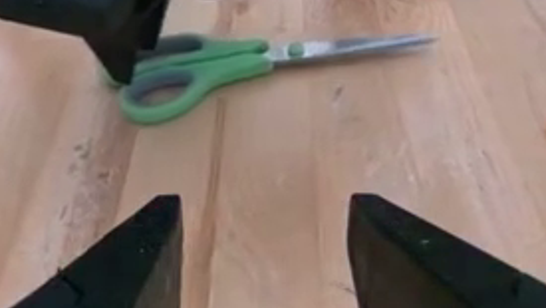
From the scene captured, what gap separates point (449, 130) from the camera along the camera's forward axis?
1.102 ft

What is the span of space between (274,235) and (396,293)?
0.663 feet

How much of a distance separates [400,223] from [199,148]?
245 millimetres

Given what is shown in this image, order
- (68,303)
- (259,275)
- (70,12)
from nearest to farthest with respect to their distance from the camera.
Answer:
(68,303) < (70,12) < (259,275)

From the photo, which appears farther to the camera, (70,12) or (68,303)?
(70,12)

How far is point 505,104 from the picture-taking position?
1.147 feet

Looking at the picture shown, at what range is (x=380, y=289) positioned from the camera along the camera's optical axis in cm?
9.5

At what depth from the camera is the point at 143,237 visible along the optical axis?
86 mm

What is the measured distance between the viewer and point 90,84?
37.9 centimetres

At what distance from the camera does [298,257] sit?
0.921 feet

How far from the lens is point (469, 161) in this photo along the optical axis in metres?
0.320

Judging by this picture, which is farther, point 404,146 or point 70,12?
point 404,146

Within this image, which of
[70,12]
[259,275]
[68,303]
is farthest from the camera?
[259,275]

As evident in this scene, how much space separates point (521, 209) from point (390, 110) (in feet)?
0.278

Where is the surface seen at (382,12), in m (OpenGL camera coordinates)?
(0.070, 0.092, -0.423)

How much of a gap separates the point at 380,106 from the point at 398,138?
26 millimetres

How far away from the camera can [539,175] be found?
1.019ft

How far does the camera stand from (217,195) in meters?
0.309

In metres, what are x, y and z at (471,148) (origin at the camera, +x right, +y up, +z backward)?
(0.095, 0.004, -0.327)

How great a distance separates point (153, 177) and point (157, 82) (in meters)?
0.075

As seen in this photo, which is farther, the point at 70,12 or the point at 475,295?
the point at 70,12

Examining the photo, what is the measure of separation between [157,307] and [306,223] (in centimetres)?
21.7

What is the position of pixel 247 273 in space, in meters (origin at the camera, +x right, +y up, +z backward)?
(-0.012, -0.050, -0.275)
